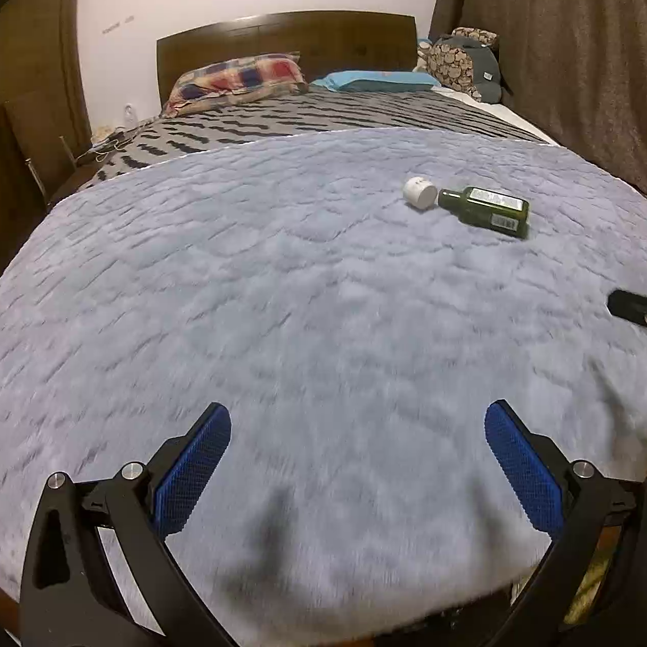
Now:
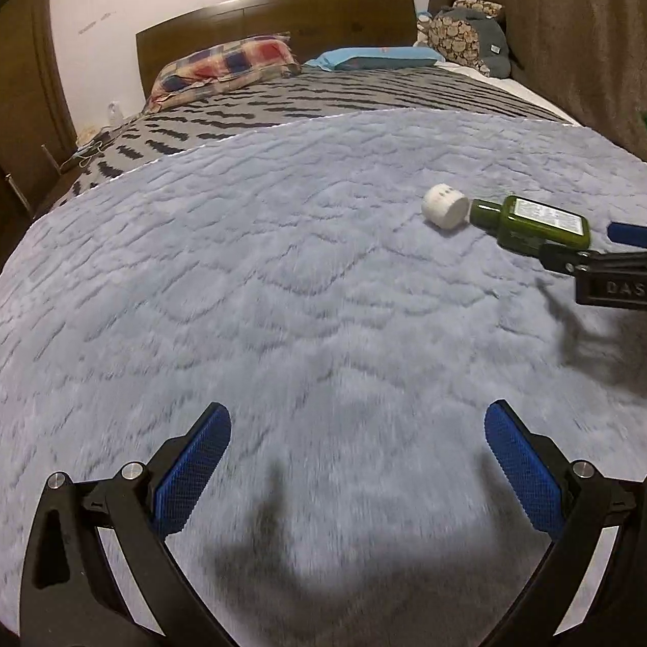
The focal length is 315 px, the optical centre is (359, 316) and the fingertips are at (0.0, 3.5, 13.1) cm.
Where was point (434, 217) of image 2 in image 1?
[411, 200]
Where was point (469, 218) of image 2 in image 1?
[437, 202]
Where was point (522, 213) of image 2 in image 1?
[476, 197]
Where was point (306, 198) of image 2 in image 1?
[319, 187]
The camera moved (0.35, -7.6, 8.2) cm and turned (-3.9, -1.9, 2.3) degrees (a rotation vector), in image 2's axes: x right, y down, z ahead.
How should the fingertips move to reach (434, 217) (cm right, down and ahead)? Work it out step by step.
In image 1: (411, 200)
Lens distortion: too large to triangulate
Depth ≈ 23.7 cm
Right of the camera ≈ 5.9 cm
Down from the camera ≈ -7.9 cm
From the fingertips = (right, down, depth) - fingertips = (5.9, -7.9, 23.7) - (0.0, 3.5, 13.1) = (5.9, -11.4, 10.6) cm
Between the fingers? no
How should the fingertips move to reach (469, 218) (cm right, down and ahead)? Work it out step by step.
In image 1: (437, 202)
Lens distortion: too large to triangulate
Depth ≈ 24.5 cm
Right of the camera ≈ 9.3 cm
Down from the camera ≈ -8.3 cm
From the fingertips = (right, down, depth) - fingertips = (9.3, -8.3, 24.5) - (0.0, 3.5, 13.1) = (9.3, -11.8, 11.4) cm
Between the fingers? no
